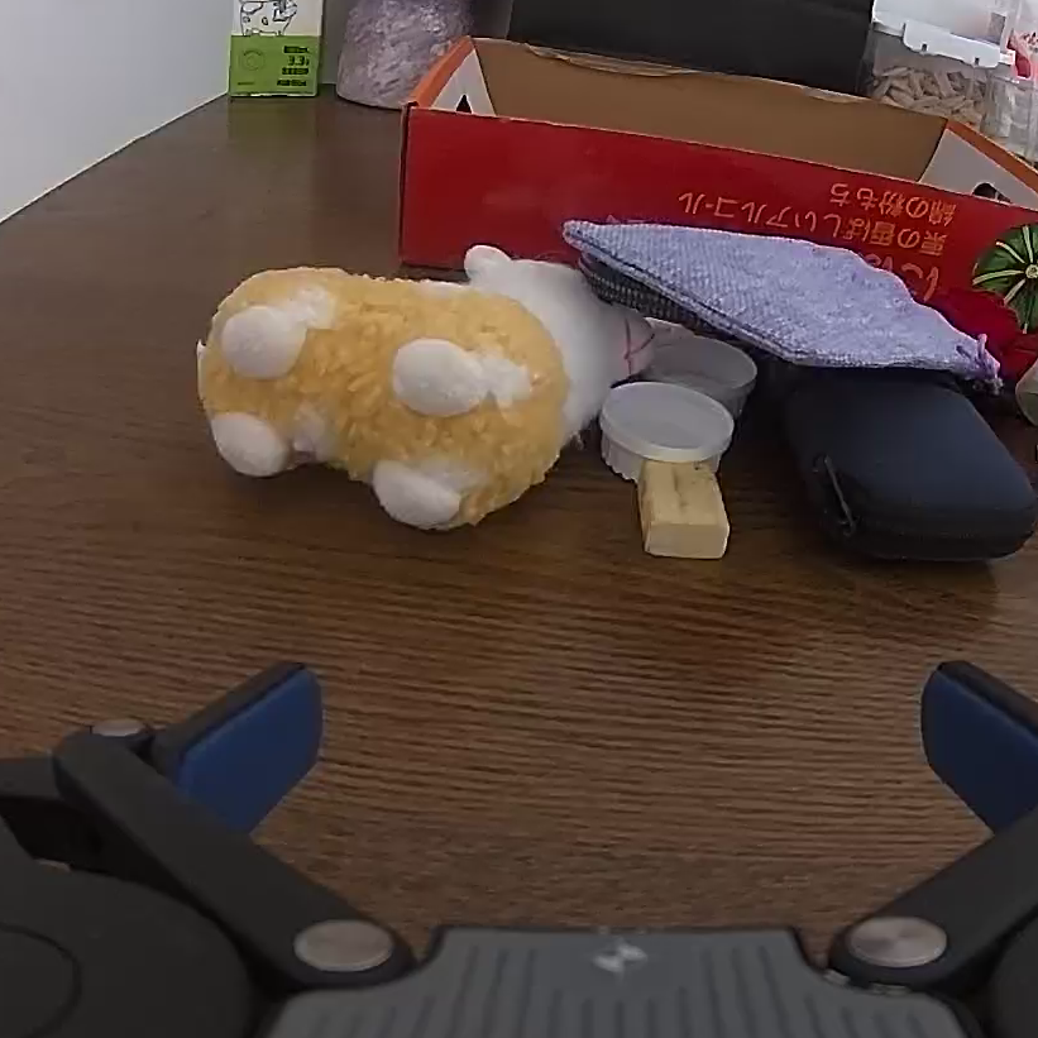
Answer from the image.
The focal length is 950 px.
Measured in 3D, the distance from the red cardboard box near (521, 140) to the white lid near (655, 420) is 4.9 in.
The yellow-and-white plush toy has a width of 2.5 in.
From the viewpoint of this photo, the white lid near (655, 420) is 11.2 in away.
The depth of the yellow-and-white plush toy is 8.6 in.
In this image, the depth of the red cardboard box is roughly 13.2 in.
